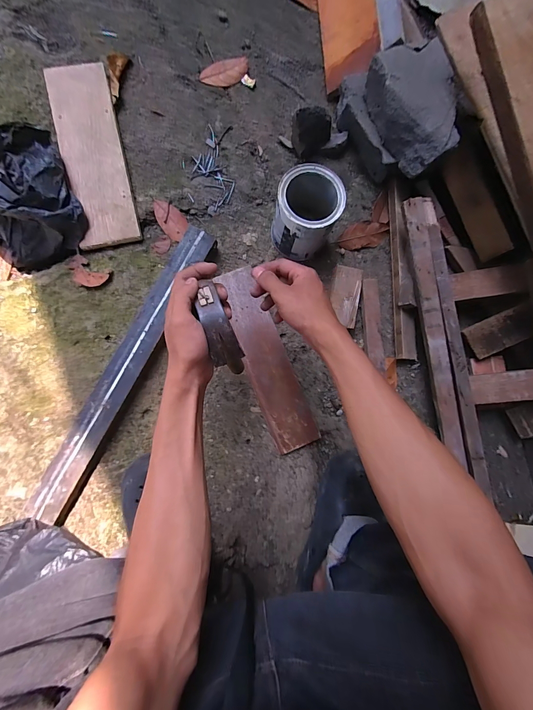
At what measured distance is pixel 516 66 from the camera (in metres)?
0.493

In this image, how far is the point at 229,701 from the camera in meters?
0.302

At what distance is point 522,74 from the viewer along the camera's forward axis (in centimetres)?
49.3

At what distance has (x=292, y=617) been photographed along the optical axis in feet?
1.248

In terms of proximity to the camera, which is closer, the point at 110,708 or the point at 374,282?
the point at 110,708

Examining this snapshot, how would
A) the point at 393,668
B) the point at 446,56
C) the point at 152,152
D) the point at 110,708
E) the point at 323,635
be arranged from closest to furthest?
the point at 110,708, the point at 393,668, the point at 323,635, the point at 446,56, the point at 152,152

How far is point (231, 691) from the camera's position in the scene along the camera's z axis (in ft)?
1.015

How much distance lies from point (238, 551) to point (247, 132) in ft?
2.693

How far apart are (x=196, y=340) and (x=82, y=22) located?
796 mm

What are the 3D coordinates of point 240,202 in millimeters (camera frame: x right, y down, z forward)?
(-52, -308, 642)

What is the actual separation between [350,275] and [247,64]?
0.495 metres

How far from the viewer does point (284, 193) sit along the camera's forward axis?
1.679 feet

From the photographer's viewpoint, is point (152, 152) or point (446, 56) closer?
point (446, 56)

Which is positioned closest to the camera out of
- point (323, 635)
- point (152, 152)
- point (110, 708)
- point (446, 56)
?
point (110, 708)

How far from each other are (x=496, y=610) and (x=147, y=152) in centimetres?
81.3

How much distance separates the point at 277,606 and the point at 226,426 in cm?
27.9

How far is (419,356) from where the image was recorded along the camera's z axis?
0.621 meters

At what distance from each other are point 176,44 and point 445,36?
50.9 centimetres

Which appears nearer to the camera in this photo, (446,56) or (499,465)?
(446,56)

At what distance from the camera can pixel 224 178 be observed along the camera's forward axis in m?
0.642

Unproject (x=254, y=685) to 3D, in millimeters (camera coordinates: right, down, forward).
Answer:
(-12, 340, 327)

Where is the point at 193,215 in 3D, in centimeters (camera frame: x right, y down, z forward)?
(-14.7, -27.9, 63.6)

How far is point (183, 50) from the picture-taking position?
2.141ft
